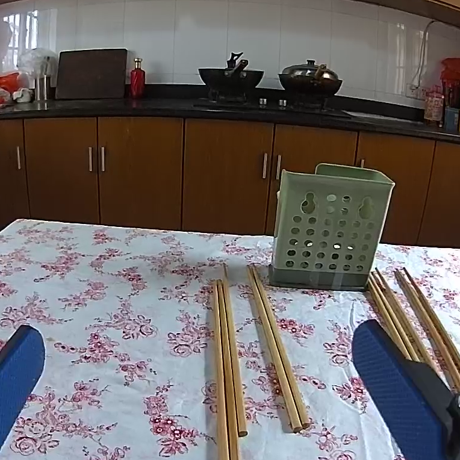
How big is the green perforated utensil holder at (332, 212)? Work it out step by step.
Real size ≈ 15.3 cm
Edge pixels: (325, 289), (339, 165)
Size in pixels = √((339 - 325)² + (289 - 165)²) = 125 px
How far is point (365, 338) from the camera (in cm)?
10.2
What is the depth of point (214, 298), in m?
0.400
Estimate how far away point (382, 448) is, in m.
0.210
